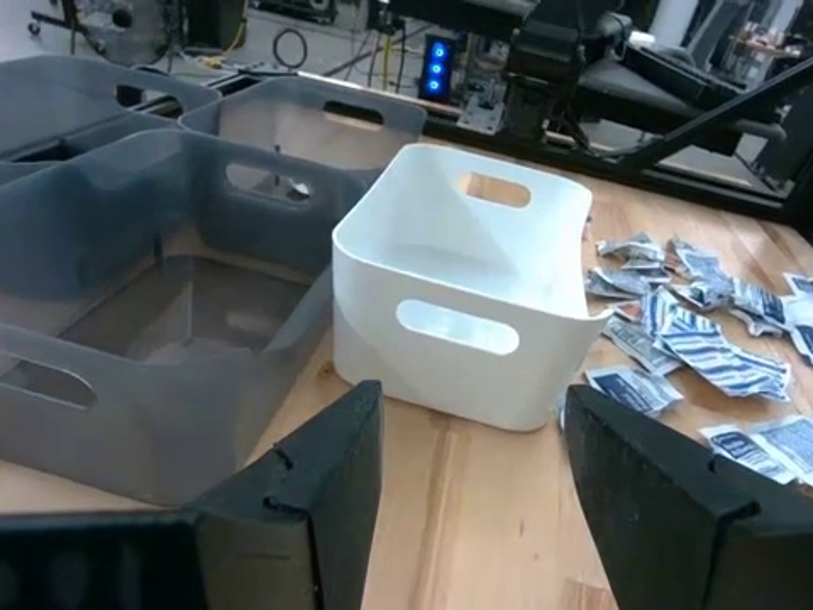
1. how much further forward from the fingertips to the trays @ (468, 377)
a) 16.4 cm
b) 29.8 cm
a) 16.4 cm
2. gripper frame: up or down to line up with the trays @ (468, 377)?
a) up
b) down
b) down
